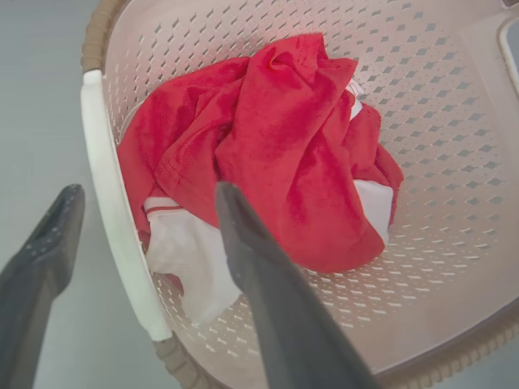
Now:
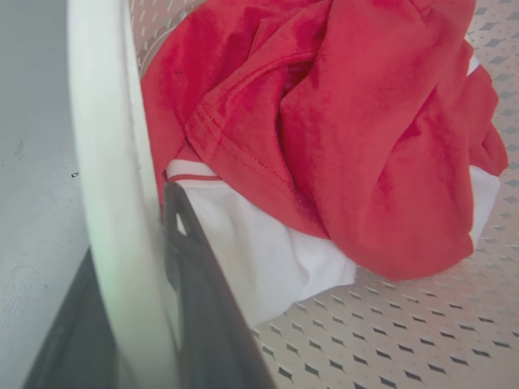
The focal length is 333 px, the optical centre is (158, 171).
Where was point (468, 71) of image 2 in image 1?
[352, 115]
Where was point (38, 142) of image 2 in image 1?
[49, 194]
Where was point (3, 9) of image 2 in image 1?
[18, 99]
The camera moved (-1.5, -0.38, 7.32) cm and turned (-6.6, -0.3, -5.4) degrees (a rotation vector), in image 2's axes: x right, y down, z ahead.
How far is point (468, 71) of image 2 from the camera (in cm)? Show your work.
In image 1: (352, 115)
Lens distortion: too large to triangulate
Depth by eye ≈ 18.4 cm
